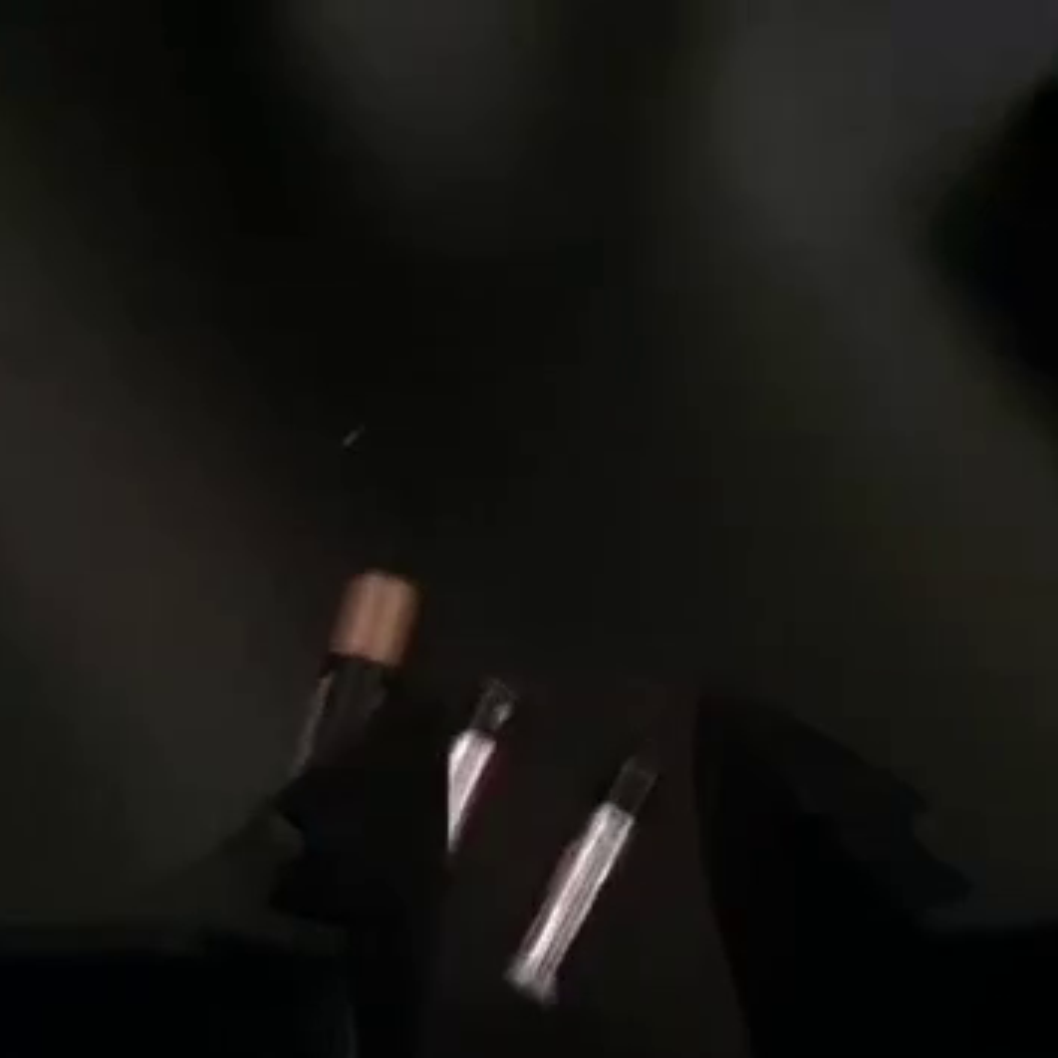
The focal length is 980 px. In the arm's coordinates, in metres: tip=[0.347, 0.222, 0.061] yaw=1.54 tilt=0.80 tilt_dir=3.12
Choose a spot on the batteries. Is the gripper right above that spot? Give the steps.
Batteries: at (578, 892)
Going straight down, the gripper lands at: (530, 822)
Error right in the picture: about 0.007 m
Error up in the picture: about -0.012 m
Picture right, in the arm's axes = (cos(yaw), sin(yaw)) = (cos(1.54), sin(1.54)) = (0.031, 1.000)
Picture up, in the arm's axes = (-sin(yaw), cos(yaw)) = (-1.000, 0.031)
Move = error right * picture right + error up * picture up = 0.007 * (0.031, 1.000) + (-0.012) * (-1.000, 0.031) = (0.012, 0.007) m
Goal = tip + move = (0.347, 0.222) + (0.012, 0.007) = (0.359, 0.229) m
Length of the move = sqrt(0.012^2 + 0.007^2) = 0.014 m
Lined up (within 0.02 m)? 0.014 < 0.02, so yes
